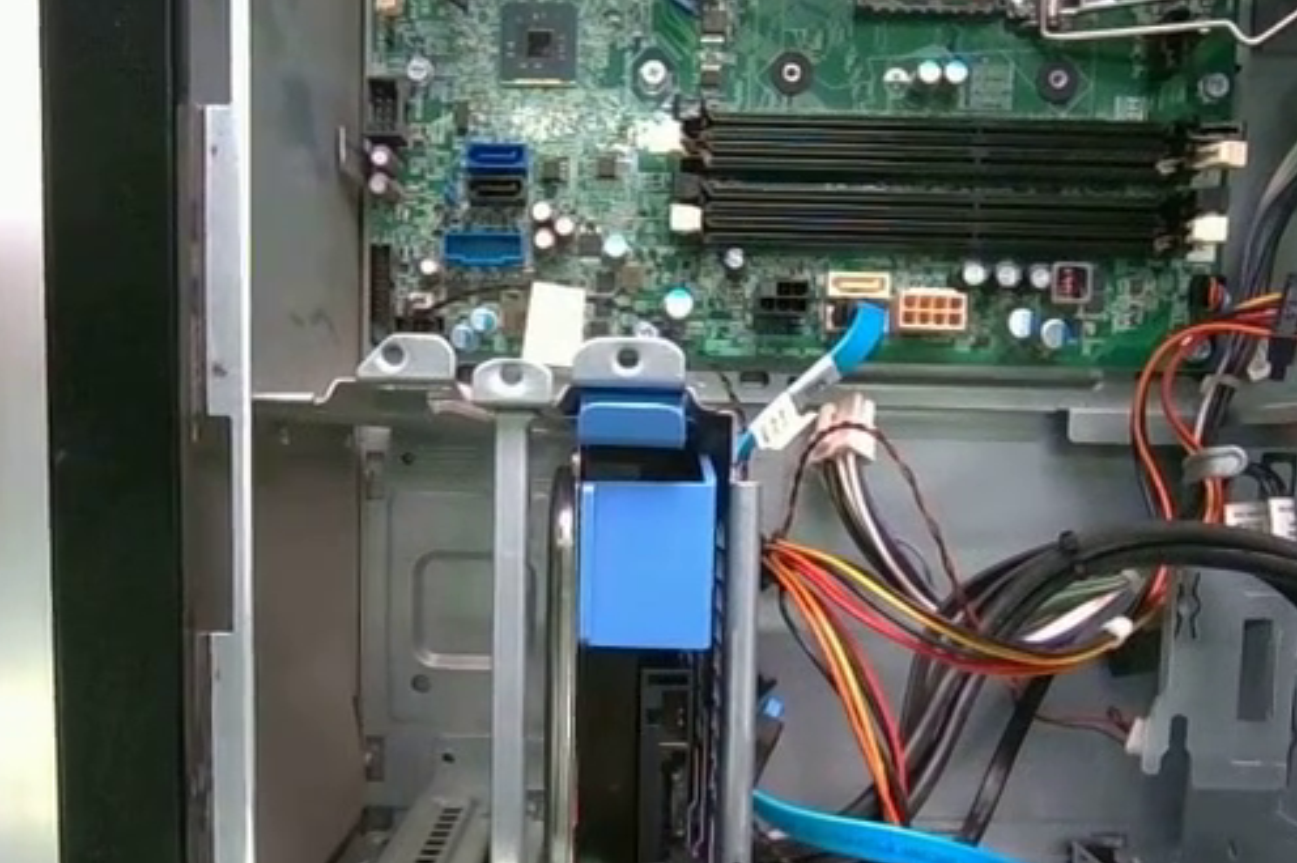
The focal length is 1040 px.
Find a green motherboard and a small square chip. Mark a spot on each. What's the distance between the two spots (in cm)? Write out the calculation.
Green motherboard: at (631, 98), depth ≈ 29.0 cm
Small square chip: at (539, 30), depth ≈ 28.8 cm
Offset across the image ≈ 3.2 cm
Depth offset = 29.0 - 28.8 = 0.2 cm
Distance = √(offset across the image² + depth offset²) = √(3.2² + 0.2²) = 3.2 cm
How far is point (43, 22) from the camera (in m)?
0.140
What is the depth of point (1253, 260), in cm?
28.3
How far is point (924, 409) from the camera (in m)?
0.307
